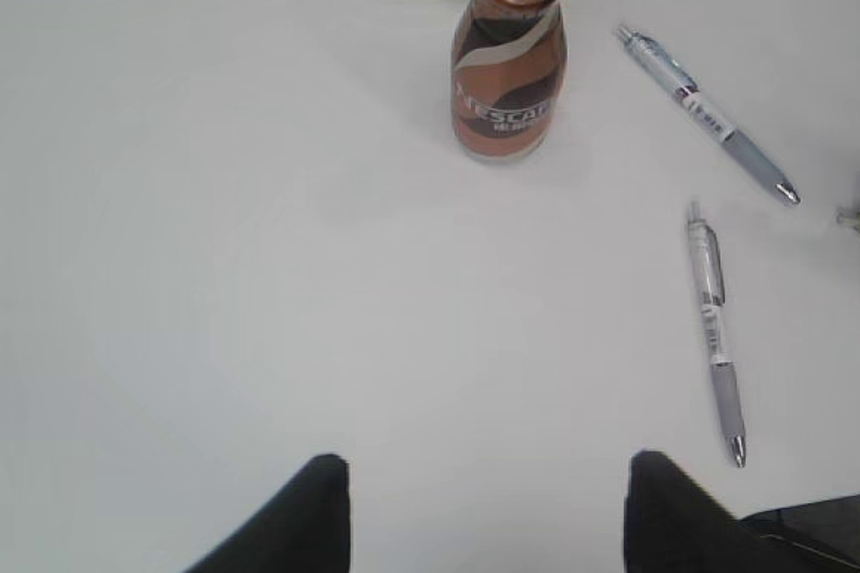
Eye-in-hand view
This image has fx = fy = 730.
What's the approach distance from the fingertips to the coffee bottle at <510, 48> (cm)? A rough figure will do. about 24 cm
How far ahead along the tool axis is the pen at <642, 48> from the TCP (cm)? A rough figure will do. about 37 cm
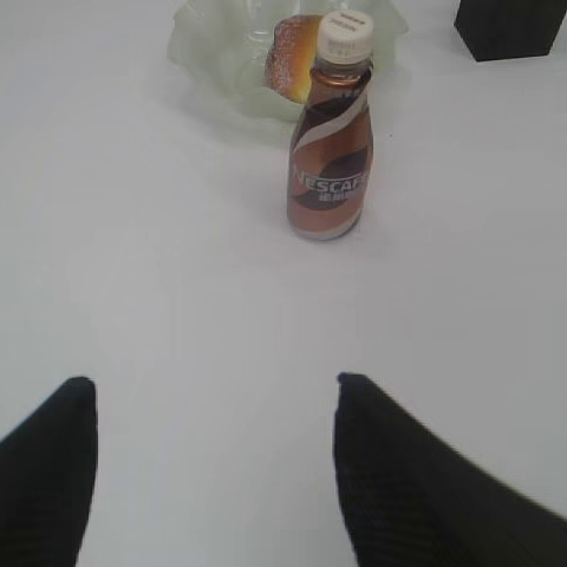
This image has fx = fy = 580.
What's the approach distance from the fingertips to the white cap at <344, 34> (cm)? A rough figure will do. about 26 cm
How far ahead along the tool axis is the coffee bottle at <331, 142> from the TCP (cm)? A rough figure will do. about 28 cm
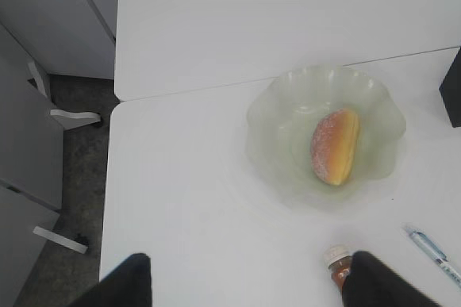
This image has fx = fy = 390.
What's the approach distance from the fingertips to the bread at <337, 132> (cm)? A rough figure will do. about 42 cm
How far ahead along the tool axis is the white cap at <339, 251> from the TCP (cm)? A rough figure will do. about 32 cm
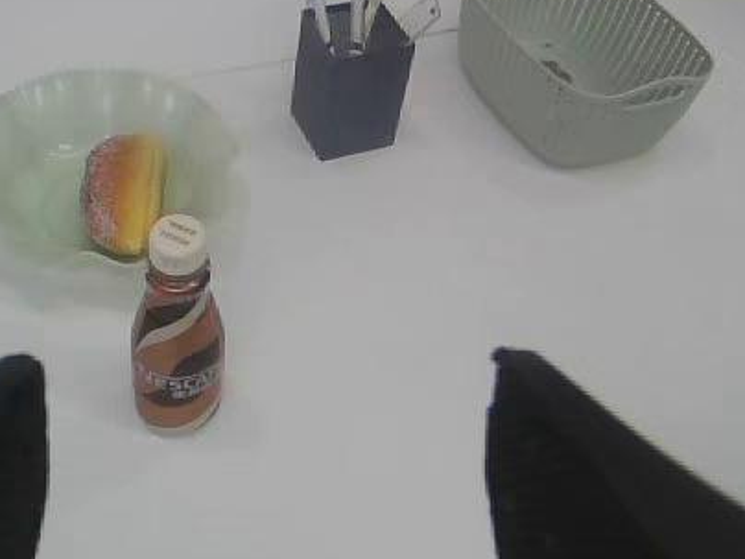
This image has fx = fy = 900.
What's the approach distance from the fingertips to the white cap at <179, 235> (cm)? A rough figure will do. about 34 cm
